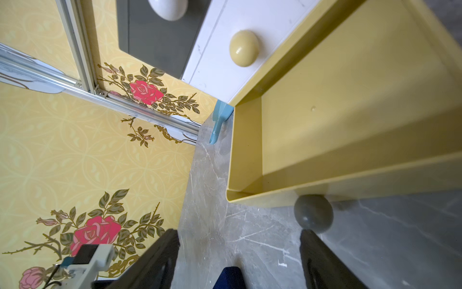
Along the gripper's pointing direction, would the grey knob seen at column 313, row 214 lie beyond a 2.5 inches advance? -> No.
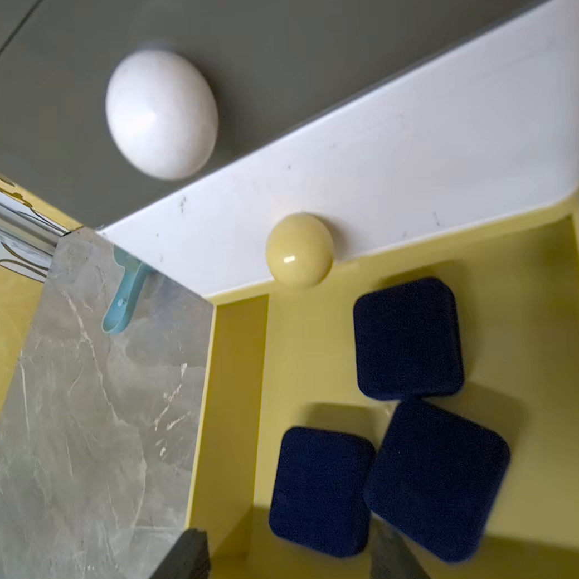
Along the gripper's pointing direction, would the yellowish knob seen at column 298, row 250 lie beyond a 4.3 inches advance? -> No.
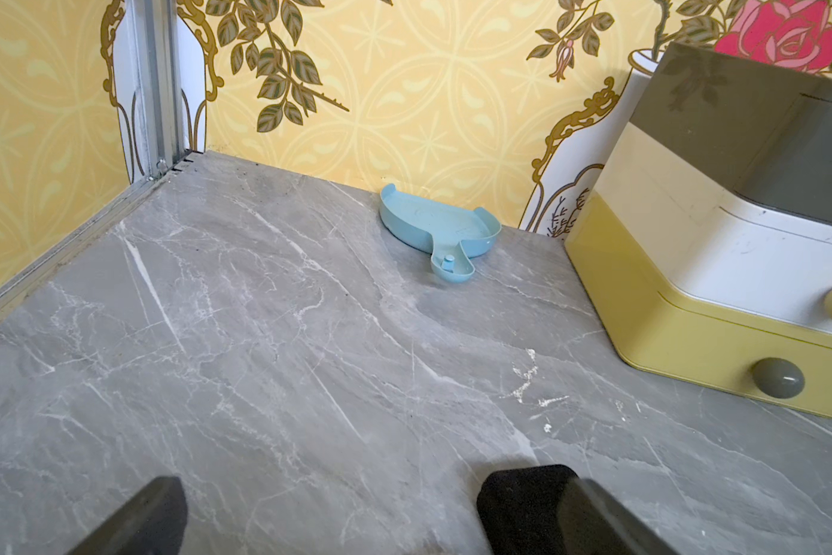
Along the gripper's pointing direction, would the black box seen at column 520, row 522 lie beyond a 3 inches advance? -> No.
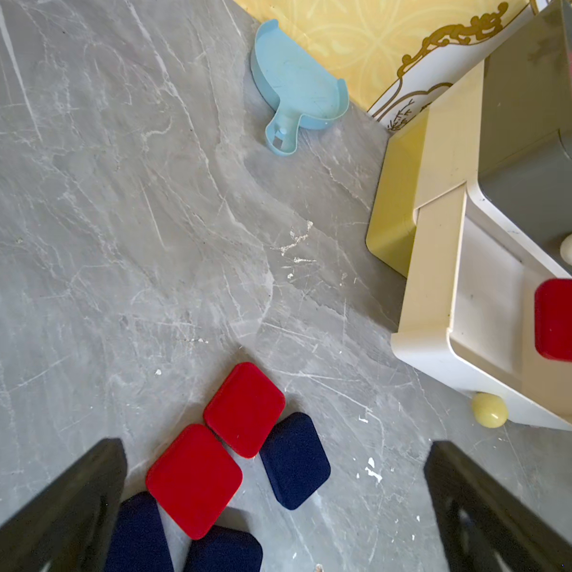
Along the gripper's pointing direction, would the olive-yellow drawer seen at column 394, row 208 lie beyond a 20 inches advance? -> No.
